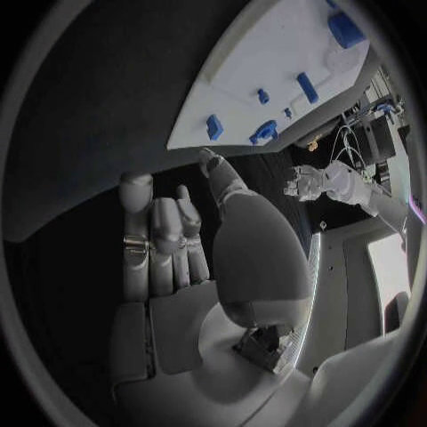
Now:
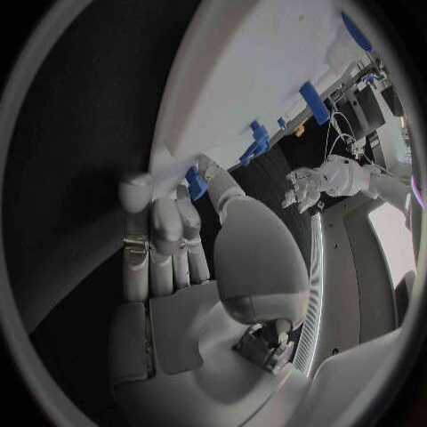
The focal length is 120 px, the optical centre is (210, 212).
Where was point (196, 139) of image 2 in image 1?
[224, 77]
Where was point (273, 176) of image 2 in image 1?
[280, 182]
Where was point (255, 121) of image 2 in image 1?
[261, 89]
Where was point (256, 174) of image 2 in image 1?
[264, 175]
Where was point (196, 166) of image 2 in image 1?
[216, 114]
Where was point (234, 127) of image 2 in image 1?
[246, 85]
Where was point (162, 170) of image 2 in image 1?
[196, 99]
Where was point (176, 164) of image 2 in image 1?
[205, 101]
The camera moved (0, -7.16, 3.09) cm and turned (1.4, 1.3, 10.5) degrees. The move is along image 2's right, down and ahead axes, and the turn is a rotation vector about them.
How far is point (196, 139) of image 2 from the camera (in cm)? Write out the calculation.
Match in image 1: (224, 77)
Lens distortion: too large to triangulate
Depth ≈ 6.0 cm
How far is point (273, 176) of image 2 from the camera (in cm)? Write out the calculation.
Match in image 1: (280, 182)
Lens distortion: too large to triangulate
Depth ≈ 151.8 cm
